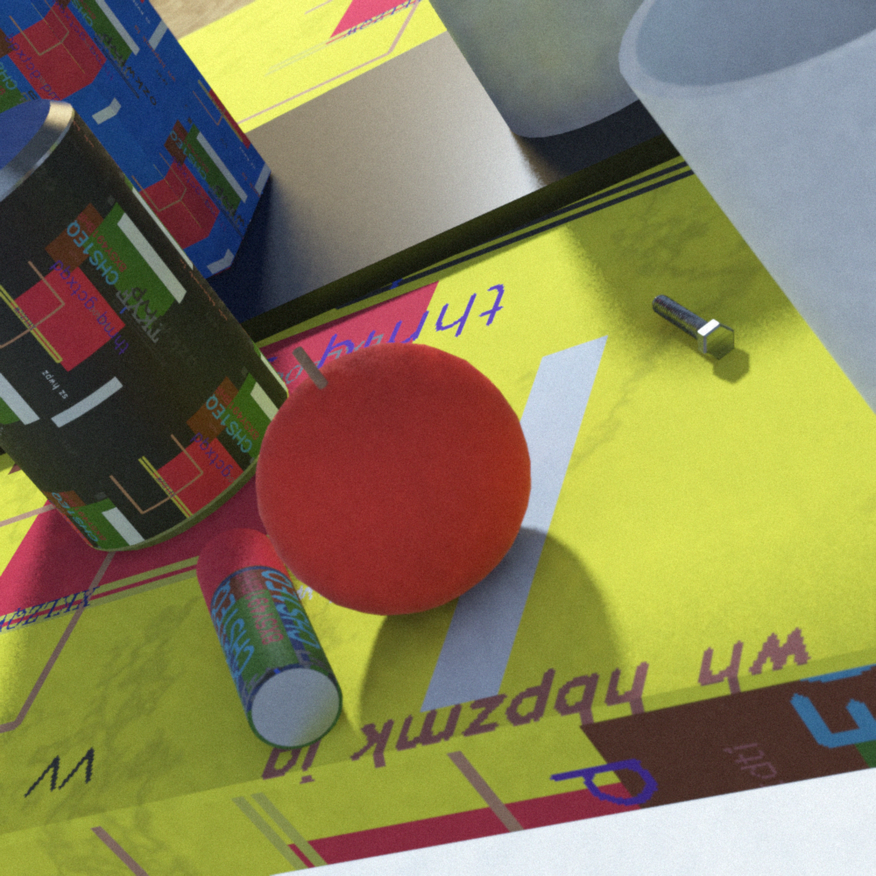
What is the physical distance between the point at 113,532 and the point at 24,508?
0.289ft

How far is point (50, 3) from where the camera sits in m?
0.577

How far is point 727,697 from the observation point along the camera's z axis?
33.5 centimetres

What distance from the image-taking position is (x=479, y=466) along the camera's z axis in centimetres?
37.7

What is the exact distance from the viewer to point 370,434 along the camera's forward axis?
373 mm

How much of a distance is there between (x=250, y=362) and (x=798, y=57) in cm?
23.4

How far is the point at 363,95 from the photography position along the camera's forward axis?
0.679 m

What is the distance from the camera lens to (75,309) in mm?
468

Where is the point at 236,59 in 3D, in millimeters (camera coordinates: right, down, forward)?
(-95, -178, 852)

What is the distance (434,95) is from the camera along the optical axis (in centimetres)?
63.7

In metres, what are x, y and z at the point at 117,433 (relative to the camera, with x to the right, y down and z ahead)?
(-0.085, -0.001, 0.483)

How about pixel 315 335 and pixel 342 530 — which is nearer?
pixel 342 530

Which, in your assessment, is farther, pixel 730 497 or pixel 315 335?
pixel 315 335

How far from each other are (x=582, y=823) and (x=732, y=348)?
1316 mm

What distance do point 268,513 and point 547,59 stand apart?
0.666 ft

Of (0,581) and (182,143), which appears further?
(182,143)

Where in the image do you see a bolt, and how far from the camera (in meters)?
(703, 331), 0.416 meters

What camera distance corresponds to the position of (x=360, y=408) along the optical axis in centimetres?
37.6
